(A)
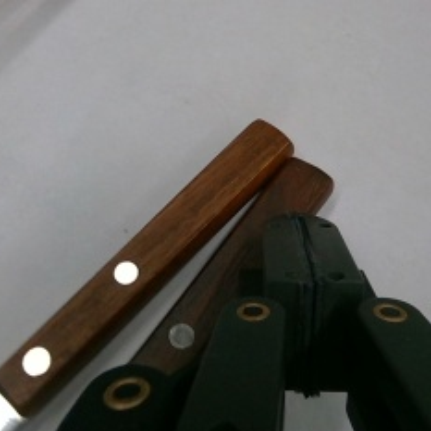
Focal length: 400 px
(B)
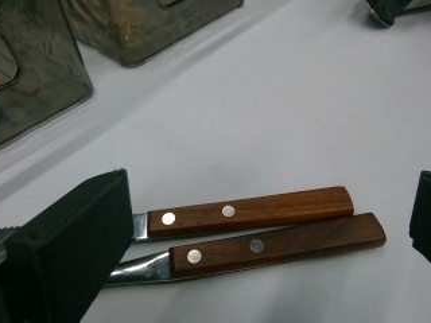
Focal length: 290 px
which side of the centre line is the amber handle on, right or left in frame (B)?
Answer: right
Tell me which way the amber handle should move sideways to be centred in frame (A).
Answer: right
